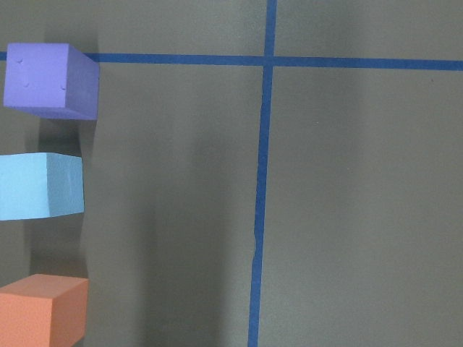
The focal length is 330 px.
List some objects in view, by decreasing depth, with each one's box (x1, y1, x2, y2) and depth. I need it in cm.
1. purple cube: [4, 43, 99, 120], 30.5 cm
2. light blue cube: [0, 153, 84, 220], 29.7 cm
3. orange cube: [0, 274, 88, 347], 29.4 cm

